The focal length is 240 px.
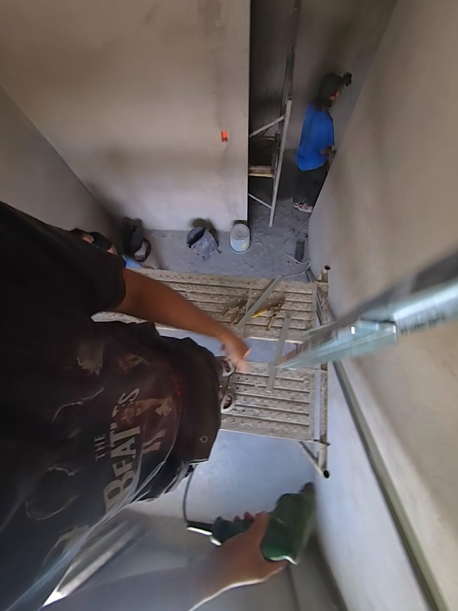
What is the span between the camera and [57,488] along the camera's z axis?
230mm

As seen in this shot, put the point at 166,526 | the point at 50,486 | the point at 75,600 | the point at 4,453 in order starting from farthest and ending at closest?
the point at 166,526
the point at 75,600
the point at 50,486
the point at 4,453

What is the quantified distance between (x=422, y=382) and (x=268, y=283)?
1.023m

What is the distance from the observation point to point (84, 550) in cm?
43.0

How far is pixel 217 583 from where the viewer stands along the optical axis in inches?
15.03

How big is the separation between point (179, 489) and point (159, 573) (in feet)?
0.458

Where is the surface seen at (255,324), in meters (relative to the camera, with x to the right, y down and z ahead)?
(0.171, 0.127, 1.520)

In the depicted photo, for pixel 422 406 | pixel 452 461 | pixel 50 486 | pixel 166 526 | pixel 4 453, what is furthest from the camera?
pixel 422 406

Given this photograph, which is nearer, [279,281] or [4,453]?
[4,453]

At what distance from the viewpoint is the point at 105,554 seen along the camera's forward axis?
0.427 metres

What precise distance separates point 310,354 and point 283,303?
0.356 m

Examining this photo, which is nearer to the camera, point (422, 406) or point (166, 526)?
point (166, 526)

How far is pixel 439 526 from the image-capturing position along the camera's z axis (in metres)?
1.001

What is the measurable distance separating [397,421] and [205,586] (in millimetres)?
1425

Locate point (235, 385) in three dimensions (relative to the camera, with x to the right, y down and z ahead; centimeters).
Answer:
(4.6, 49.1, 143.6)

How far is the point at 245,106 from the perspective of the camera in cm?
223.1

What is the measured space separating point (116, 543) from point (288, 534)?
32.1cm

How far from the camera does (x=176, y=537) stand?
0.450m

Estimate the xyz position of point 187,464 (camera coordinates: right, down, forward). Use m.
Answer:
(-0.083, 0.327, 0.485)

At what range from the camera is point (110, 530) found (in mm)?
461

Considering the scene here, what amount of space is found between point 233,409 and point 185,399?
978mm

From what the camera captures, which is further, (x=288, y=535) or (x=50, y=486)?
(x=288, y=535)

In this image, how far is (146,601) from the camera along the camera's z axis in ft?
1.203
